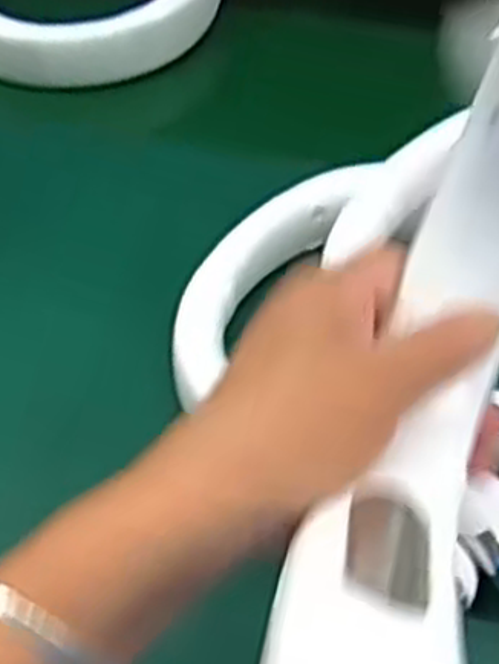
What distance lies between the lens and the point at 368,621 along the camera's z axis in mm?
286

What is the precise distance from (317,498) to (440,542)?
0.126ft

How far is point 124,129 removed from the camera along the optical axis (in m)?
0.67

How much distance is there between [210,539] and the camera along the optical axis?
0.32 meters

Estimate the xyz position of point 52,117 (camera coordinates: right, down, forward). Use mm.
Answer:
(-120, -130, 660)

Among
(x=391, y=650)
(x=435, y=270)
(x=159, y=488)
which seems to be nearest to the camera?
(x=391, y=650)

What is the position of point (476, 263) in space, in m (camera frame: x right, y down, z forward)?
(0.074, -0.021, 0.367)

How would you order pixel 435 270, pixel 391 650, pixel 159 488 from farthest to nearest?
1. pixel 435 270
2. pixel 159 488
3. pixel 391 650

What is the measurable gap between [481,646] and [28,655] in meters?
0.27

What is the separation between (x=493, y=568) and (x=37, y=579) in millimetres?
209

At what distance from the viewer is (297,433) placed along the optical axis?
0.33 m

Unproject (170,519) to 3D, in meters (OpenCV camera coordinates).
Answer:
(-0.024, 0.057, 0.319)

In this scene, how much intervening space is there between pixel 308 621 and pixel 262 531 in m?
0.05

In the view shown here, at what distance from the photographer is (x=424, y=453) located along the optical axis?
346 mm

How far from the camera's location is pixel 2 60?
655mm

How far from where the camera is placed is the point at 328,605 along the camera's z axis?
0.29 metres

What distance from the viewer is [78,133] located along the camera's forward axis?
656mm

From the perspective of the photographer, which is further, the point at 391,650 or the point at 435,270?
the point at 435,270

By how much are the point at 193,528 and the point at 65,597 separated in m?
0.05

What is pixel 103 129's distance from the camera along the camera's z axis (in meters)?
0.66

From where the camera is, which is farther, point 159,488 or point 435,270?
point 435,270

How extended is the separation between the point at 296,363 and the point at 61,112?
38.4 cm
